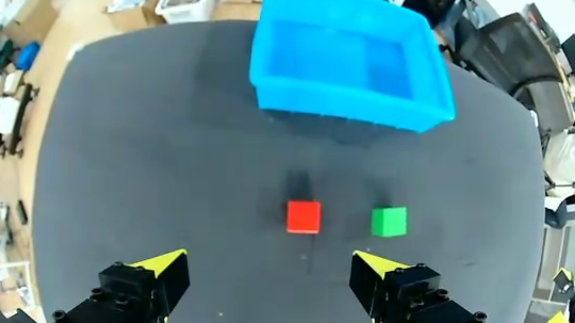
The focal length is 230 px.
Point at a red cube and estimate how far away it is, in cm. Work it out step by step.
Pixel: (305, 216)
Opposite edges: (285, 217), (321, 217)
Size in the image = 321 − 285 = 36 px
Real size ≈ 3.4 cm
Distance = focal length × real size / size in the image = 230 × 3.4 / 36 = 21.7 cm
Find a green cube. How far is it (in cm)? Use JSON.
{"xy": [389, 221], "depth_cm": 20.8}
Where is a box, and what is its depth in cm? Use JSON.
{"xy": [347, 73], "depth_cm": 26.4}
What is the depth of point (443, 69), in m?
0.192
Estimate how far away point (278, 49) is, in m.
0.267
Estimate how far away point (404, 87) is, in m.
0.261
